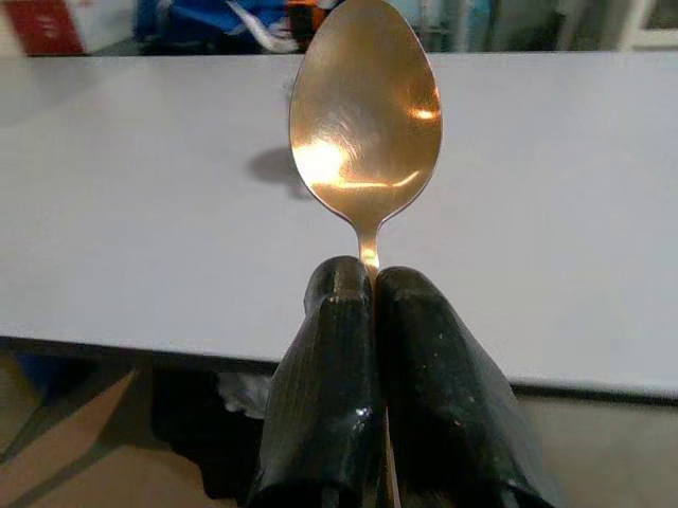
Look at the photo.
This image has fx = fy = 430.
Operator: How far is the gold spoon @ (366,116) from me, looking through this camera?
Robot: Roughly 11.8 centimeters
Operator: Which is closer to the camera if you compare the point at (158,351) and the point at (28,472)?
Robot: The point at (158,351)
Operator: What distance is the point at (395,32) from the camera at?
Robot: Roughly 11.5 centimeters
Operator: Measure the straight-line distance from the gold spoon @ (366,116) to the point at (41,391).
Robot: Roughly 111.2 centimeters
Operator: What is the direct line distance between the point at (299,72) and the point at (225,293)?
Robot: Roughly 16.9 centimeters
